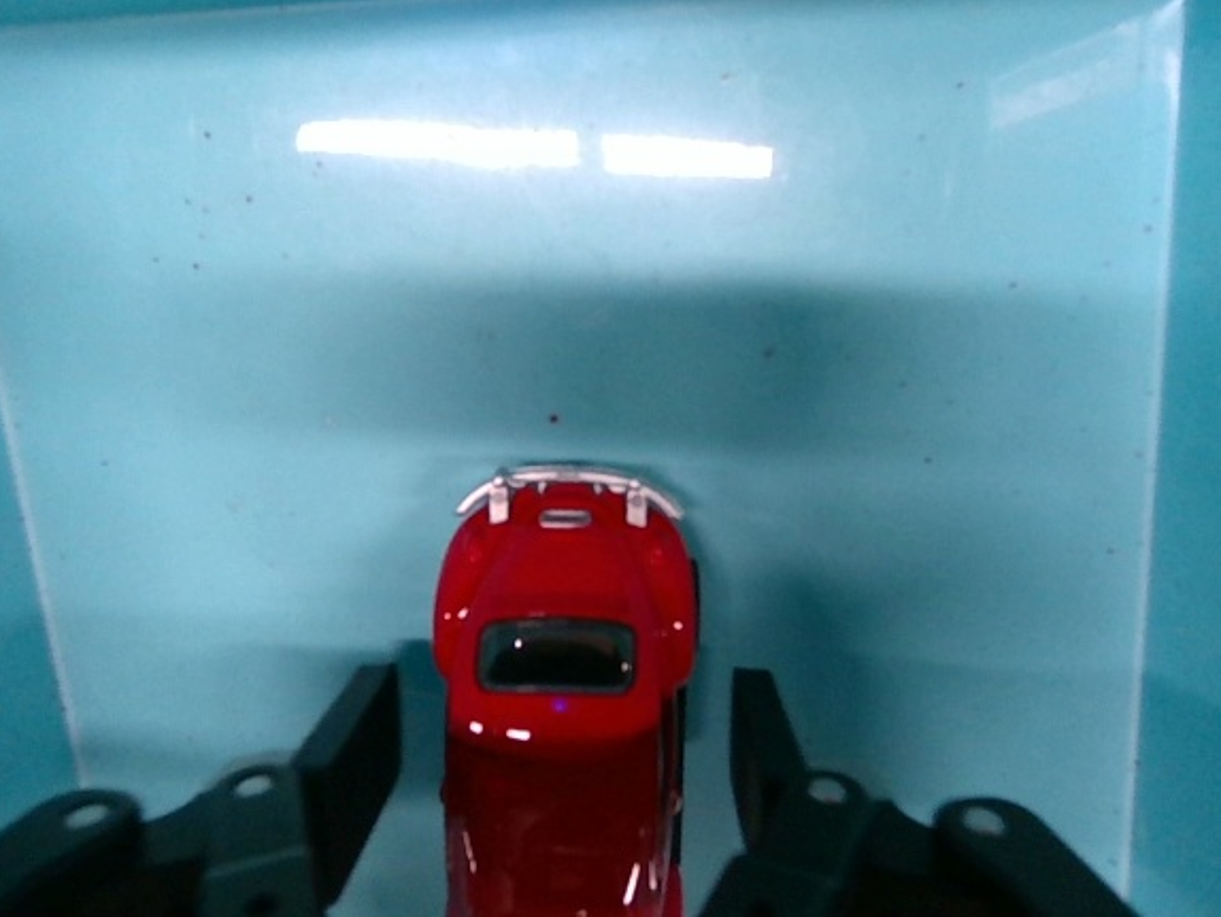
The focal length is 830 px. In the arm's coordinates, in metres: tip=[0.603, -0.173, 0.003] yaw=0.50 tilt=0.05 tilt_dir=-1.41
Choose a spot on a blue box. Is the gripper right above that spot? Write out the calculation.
Blue box: at (896, 320)
Going straight down, the gripper lands at: (570, 709)
Offset right in the image ≈ 0.061 m
Offset up in the image ≈ 0.076 m
Image right, in the arm's axes = (cos(yaw), sin(yaw)) = (cos(0.50), sin(0.50)) = (0.878, 0.479)
Image up, in the arm's axes = (-sin(yaw), cos(yaw)) = (-0.479, 0.878)
Move = offset right · image right + offset up · image up = 0.061 · (0.878, 0.479) + 0.076 · (-0.479, 0.878) = (0.017, 0.096) m
New position = tip + move = (0.603, -0.173) + (0.017, 0.096) = (0.620, -0.077) m
Length of the move = √(0.017² + 0.096²) = 0.097 m
Lined up (within 0.02 m)? 0.097 ≥ 0.02, so no
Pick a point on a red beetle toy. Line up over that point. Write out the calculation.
Red beetle toy: at (564, 715)
Going straight down, the gripper lands at: (570, 709)
Offset right in the image ≈ 0.002 m
Offset up in the image ≈ 0.019 m
Image right, in the arm's axes = (cos(yaw), sin(yaw)) = (cos(0.50), sin(0.50)) = (0.878, 0.479)
Image up, in the arm's axes = (-sin(yaw), cos(yaw)) = (-0.479, 0.878)
Move = offset right · image right + offset up · image up = 0.002 · (0.878, 0.479) + 0.019 · (-0.479, 0.878) = (-0.007, 0.018) m
New position = tip + move = (0.603, -0.173) + (-0.007, 0.018) = (0.596, -0.155) m
Length of the move = √((-0.007)² + 0.018²) = 0.019 m
Already lined up (within 0.02 m)? 0.019 < 0.02, so yes
